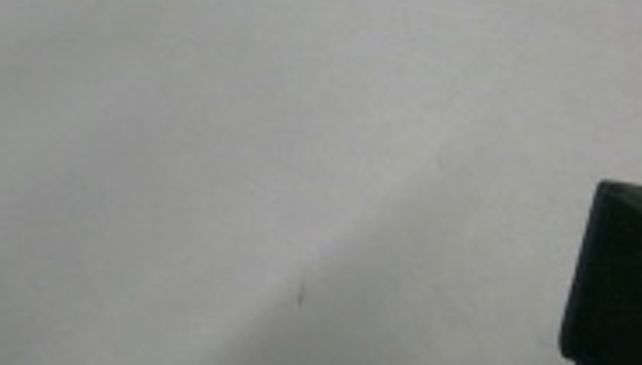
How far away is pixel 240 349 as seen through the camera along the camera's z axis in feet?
0.38

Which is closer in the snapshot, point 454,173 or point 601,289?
point 601,289

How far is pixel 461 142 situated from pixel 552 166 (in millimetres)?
17

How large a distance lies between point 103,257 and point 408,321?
0.162ft

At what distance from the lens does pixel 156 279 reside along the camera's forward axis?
0.11 meters

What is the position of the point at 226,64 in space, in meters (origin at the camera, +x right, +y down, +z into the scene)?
(-0.016, -0.020, 0.130)

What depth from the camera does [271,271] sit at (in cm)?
12.0

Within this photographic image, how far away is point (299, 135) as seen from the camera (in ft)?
0.43

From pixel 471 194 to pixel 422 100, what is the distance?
18mm

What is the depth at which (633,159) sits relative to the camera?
0.15 metres

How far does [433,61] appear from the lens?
14.3cm

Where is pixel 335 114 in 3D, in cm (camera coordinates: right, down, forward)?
(0.2, -1.1, 13.3)

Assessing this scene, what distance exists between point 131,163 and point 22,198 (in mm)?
18

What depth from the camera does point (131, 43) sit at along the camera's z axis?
0.12m

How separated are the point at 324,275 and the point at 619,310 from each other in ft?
0.15

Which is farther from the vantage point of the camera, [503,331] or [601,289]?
[503,331]

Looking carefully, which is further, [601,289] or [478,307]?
[478,307]

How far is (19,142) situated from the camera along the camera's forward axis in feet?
0.37

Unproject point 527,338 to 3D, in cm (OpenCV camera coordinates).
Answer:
(3.3, 2.6, 13.1)

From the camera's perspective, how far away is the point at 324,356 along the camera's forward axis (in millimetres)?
119

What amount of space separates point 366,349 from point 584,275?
0.121 feet
